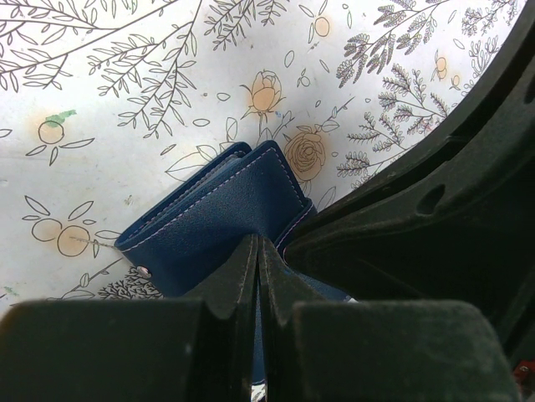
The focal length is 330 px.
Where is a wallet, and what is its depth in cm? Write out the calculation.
Position in the image: (246, 193)
Endpoints: (152, 282), (291, 171)
Apparent span = √((291 − 152)² + (282 − 171)²) = 178 px
Actual span ≈ 7.7 cm
Depth = focal length × actual span ÷ apparent span = 330 × 7.7 ÷ 178 = 14.3 cm
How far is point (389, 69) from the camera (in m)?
0.191
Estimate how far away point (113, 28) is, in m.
0.121
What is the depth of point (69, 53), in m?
0.116
